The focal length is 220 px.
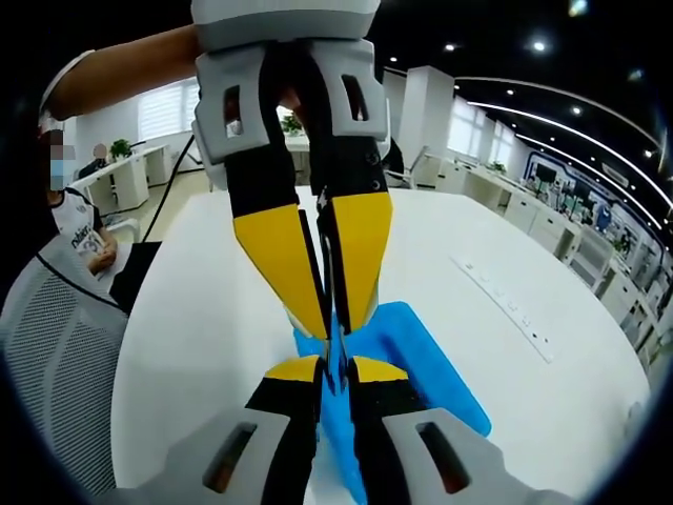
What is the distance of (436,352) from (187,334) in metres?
0.268

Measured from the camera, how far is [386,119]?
0.241ft

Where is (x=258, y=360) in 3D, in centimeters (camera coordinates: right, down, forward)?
(-8.4, 10.6, 20.2)

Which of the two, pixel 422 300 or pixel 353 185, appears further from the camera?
pixel 422 300

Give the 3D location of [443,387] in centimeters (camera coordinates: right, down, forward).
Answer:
(9.5, 11.9, 16.1)

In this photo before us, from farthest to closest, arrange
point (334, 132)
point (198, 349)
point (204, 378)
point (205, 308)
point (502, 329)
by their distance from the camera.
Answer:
1. point (502, 329)
2. point (205, 308)
3. point (198, 349)
4. point (204, 378)
5. point (334, 132)

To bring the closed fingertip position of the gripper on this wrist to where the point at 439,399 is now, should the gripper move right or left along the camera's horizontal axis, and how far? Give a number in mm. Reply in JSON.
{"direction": "right", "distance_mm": 91}

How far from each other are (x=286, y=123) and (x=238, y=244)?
289.1 centimetres

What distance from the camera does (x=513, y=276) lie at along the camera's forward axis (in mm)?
396

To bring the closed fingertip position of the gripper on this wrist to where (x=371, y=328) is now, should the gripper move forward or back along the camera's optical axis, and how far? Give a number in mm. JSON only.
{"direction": "forward", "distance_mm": 105}

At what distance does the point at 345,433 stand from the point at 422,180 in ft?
14.145

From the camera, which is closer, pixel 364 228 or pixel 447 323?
pixel 364 228

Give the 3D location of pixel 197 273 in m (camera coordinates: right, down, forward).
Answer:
(-0.219, 0.024, 0.293)

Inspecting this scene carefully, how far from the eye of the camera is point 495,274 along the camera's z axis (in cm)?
39.2

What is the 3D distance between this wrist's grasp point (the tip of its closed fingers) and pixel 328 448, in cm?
10.2

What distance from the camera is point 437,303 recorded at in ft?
1.001

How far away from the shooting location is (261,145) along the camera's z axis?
2.48 inches

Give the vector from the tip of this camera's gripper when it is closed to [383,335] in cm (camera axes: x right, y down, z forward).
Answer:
(4.6, 2.6, 11.3)

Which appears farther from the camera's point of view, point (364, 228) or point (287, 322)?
point (287, 322)

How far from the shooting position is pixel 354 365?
0.092 meters

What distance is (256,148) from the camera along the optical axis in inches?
2.47

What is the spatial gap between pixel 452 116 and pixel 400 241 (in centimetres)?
510.4

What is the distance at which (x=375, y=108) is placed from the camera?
7.2cm

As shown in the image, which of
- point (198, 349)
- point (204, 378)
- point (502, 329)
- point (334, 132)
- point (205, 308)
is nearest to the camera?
point (334, 132)

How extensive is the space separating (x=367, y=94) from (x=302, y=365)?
0.118 meters

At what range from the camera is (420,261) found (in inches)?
15.59

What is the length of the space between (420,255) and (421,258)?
0.041 ft
